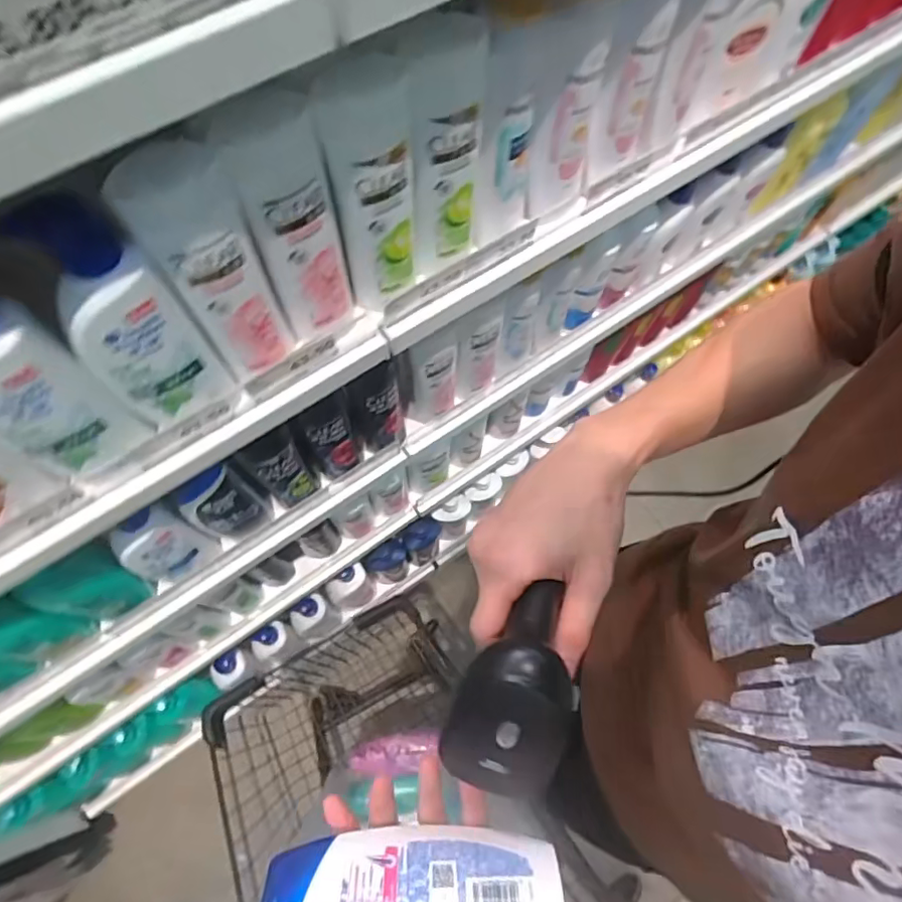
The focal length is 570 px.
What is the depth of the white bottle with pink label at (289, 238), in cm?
44.6
